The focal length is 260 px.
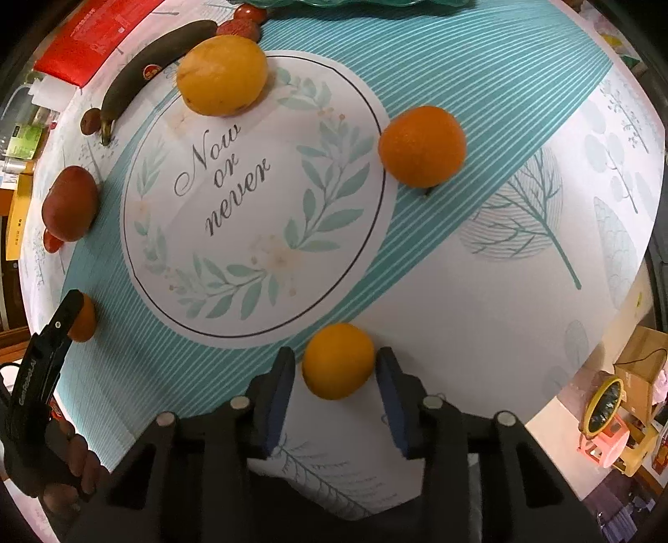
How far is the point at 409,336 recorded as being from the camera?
0.123m

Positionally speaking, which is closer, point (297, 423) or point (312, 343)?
point (312, 343)

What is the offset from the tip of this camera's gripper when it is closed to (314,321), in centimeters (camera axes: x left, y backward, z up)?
(1.2, 0.0, 1.9)

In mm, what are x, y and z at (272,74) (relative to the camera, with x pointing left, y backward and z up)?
(40, -117, 137)

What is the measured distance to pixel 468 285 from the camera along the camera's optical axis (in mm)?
116

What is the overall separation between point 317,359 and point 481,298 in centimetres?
8.7

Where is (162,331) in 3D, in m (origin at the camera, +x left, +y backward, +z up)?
(0.120, -0.147, -0.031)

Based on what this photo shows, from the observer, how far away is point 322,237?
124 mm

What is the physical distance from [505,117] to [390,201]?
9.6 centimetres

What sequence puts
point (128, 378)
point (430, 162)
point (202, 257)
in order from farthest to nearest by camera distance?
point (128, 378)
point (202, 257)
point (430, 162)

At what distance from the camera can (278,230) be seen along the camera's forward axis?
0.417ft

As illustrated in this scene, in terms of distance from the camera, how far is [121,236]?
0.479ft

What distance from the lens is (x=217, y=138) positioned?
0.417 feet

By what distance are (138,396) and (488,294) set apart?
0.273 metres

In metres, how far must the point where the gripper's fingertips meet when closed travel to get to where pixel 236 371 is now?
0.063

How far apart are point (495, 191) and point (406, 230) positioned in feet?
0.184

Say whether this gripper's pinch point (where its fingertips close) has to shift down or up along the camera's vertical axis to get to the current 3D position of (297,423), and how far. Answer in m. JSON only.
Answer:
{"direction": "down", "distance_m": 0.046}

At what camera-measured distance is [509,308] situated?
4.47 inches

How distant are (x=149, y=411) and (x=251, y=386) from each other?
0.164 meters

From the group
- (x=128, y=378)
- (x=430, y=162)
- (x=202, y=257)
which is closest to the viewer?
(x=430, y=162)

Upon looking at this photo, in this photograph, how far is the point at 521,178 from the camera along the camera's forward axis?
0.104 meters

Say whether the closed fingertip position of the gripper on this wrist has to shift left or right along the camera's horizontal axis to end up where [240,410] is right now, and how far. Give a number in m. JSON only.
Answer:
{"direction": "left", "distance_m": 0.032}

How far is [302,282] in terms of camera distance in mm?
128

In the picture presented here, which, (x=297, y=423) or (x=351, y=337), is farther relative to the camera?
(x=297, y=423)

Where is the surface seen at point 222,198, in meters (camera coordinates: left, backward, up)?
(0.064, -0.130, 0.051)

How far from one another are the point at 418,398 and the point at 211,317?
119mm

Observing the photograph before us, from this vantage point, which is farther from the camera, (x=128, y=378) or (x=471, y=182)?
(x=128, y=378)
